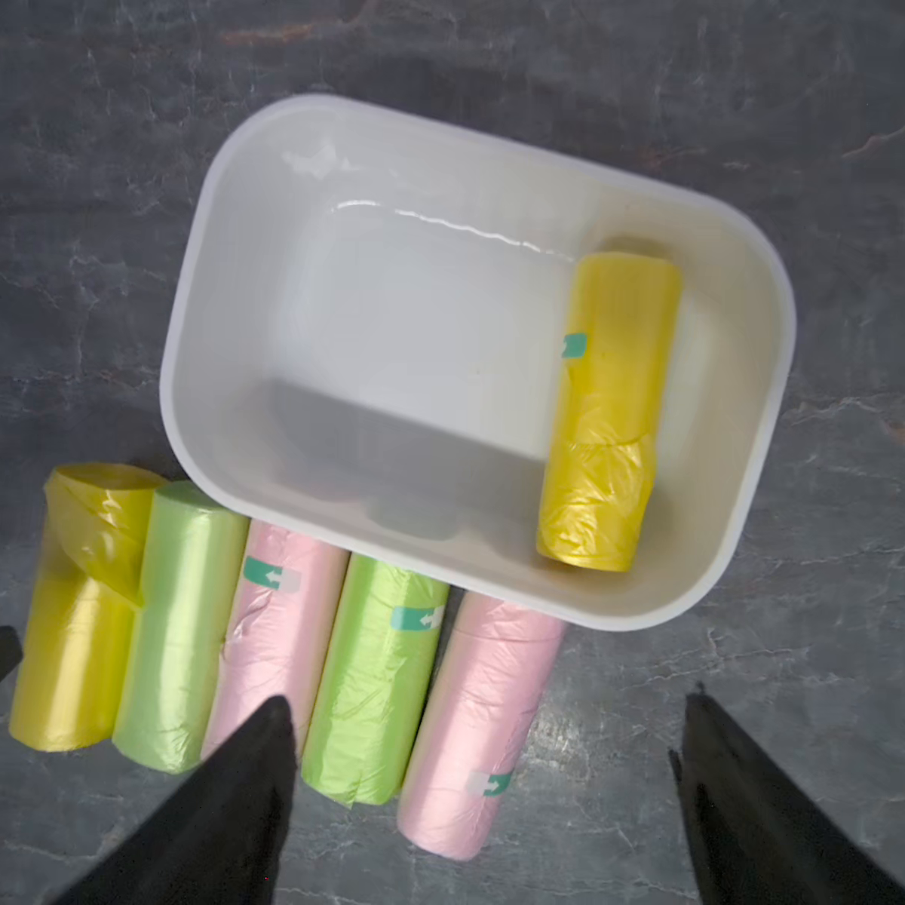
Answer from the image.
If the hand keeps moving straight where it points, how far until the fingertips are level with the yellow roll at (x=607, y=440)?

around 133 millimeters

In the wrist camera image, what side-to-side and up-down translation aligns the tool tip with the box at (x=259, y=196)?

left by 105 millimeters and up by 78 millimeters

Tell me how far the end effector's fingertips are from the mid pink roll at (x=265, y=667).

around 185 millimeters

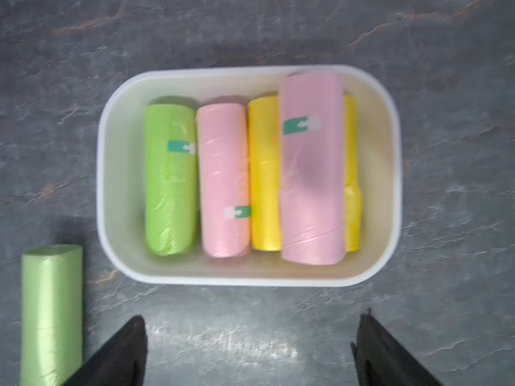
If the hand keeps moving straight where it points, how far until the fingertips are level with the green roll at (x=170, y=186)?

around 143 millimeters

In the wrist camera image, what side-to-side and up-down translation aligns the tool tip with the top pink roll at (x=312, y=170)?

right by 45 millimeters and up by 17 millimeters

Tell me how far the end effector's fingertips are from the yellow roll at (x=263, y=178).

around 142 millimeters

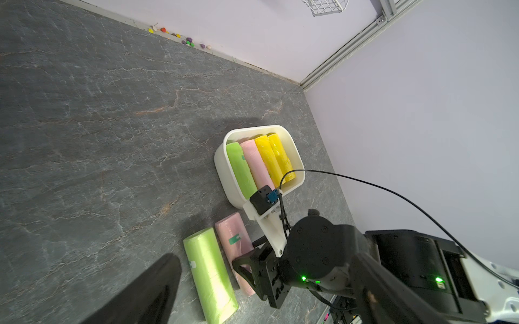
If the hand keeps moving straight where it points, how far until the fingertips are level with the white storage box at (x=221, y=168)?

around 265 millimeters

